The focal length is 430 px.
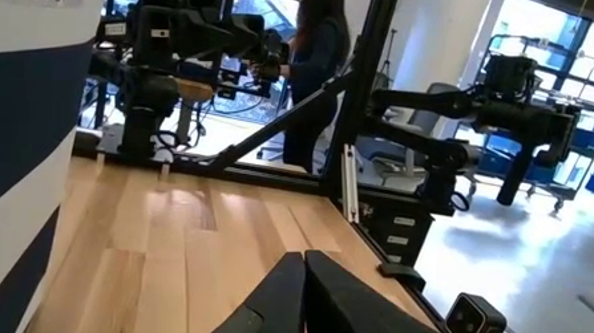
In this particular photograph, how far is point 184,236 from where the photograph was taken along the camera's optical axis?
52.6 cm

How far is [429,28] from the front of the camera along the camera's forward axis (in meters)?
3.464

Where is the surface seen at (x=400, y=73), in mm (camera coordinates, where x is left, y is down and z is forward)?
(-816, -734, 3536)

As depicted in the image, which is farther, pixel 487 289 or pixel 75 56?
pixel 487 289

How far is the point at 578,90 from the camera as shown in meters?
4.135

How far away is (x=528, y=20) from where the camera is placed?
3953mm

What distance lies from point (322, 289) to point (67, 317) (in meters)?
0.332

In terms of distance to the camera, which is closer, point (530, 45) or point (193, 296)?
point (193, 296)

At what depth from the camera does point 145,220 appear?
542 mm

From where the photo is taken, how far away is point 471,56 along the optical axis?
3.511 meters

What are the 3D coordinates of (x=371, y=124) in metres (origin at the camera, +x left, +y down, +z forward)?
(-0.141, -0.080, 0.843)

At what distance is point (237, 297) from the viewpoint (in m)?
0.429

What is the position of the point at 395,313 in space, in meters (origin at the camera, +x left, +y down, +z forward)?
(-0.016, 0.024, 0.071)

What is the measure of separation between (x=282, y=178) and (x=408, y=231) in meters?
0.302

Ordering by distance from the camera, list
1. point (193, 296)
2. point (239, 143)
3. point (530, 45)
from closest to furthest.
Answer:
point (193, 296), point (239, 143), point (530, 45)

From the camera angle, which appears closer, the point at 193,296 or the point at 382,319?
the point at 382,319

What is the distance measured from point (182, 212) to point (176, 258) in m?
0.129

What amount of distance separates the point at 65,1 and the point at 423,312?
47.2 centimetres

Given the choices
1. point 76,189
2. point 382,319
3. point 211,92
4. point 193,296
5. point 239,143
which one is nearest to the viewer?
point 382,319

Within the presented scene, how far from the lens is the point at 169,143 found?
2.569 feet

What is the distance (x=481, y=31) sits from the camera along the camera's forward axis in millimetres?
3483

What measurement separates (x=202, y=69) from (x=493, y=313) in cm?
190.1

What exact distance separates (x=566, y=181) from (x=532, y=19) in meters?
1.608
